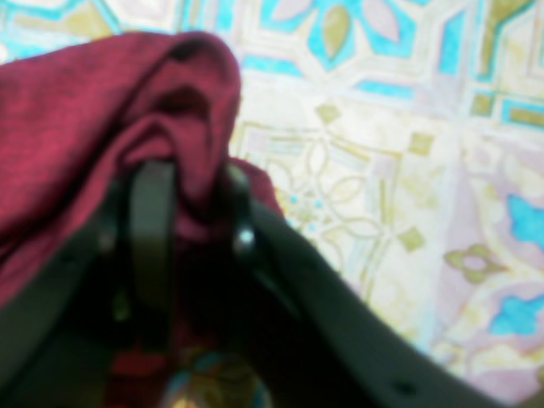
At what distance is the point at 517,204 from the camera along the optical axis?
16.7 cm

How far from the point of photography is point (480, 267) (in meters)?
0.165

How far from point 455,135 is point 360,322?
0.368 feet

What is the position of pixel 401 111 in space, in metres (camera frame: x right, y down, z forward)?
(0.042, -0.031, 0.162)

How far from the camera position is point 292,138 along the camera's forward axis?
0.517ft

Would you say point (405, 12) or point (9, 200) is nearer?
point (9, 200)

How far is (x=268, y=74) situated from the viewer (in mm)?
158

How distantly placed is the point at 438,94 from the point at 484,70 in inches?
0.67

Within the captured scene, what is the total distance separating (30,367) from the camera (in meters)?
0.054

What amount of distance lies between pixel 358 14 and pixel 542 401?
0.145 meters

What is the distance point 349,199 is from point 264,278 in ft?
0.274

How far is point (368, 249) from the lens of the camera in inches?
6.30

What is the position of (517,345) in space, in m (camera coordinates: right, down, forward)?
(0.080, 0.048, 0.165)

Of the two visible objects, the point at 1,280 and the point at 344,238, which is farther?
the point at 344,238

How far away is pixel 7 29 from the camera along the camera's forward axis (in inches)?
5.85

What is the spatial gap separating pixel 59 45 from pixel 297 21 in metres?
0.085

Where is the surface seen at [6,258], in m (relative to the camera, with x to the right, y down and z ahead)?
(-0.079, 0.016, 0.120)

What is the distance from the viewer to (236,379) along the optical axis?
151 millimetres

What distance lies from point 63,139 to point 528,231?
6.05 inches

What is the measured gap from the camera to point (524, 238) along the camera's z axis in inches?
6.57
